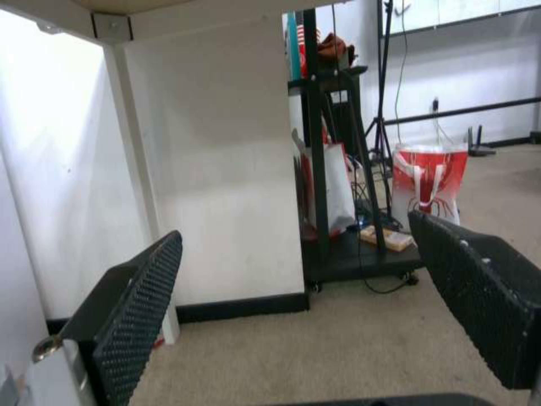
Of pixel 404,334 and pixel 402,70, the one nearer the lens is pixel 404,334.
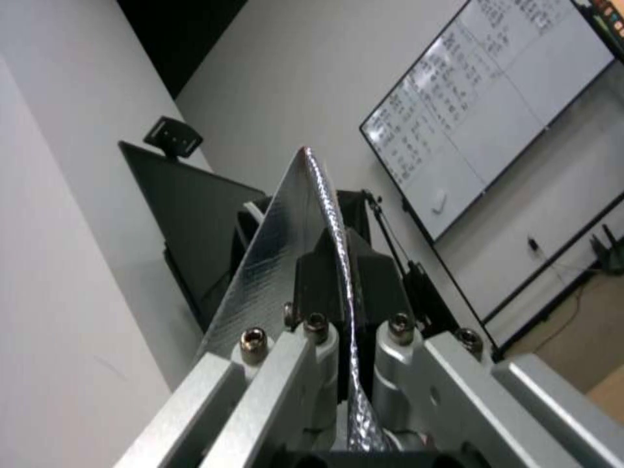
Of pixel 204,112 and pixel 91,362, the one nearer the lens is pixel 91,362.
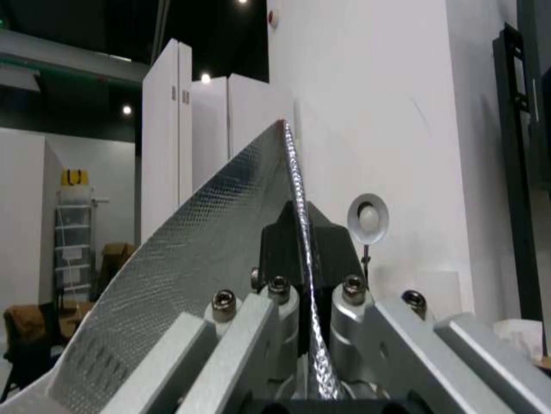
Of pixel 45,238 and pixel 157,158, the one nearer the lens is pixel 157,158.
